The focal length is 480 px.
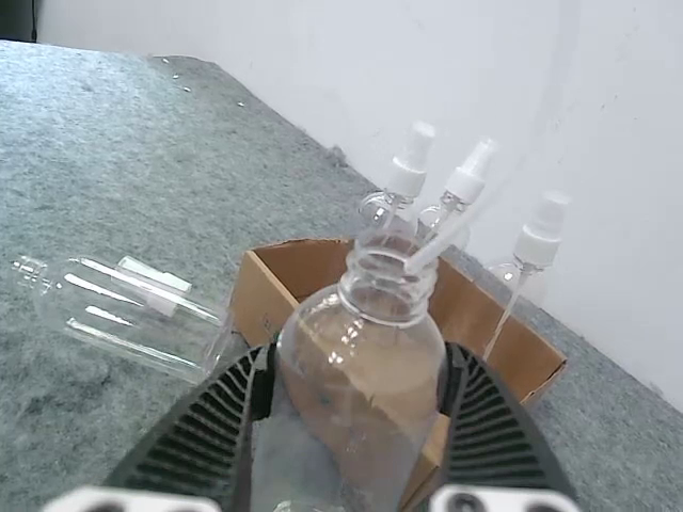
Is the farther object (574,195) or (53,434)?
(574,195)

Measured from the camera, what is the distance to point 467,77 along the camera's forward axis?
490 mm

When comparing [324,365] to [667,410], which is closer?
[324,365]

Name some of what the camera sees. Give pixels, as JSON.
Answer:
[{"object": "clear plastic bottle", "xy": [363, 364]}]

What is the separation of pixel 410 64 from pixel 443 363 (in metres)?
0.470

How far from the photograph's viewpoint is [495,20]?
46.2 cm

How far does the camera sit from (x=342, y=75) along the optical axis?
0.588m

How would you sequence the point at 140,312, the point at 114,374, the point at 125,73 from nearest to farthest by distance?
the point at 114,374 < the point at 140,312 < the point at 125,73

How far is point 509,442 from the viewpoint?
0.091 metres

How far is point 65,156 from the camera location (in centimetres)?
39.0

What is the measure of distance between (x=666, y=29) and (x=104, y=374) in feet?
1.525

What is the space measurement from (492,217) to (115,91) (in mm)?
430

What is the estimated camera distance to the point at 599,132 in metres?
0.424

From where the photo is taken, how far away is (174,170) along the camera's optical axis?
0.436 meters

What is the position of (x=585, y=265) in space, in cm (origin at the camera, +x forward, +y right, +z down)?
(45.1, 21.8, 0.8)

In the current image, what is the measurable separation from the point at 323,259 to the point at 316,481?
0.720 feet

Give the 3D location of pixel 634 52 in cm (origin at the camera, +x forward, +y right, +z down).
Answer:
(39.6, 23.2, -16.8)

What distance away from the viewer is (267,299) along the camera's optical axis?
270 millimetres
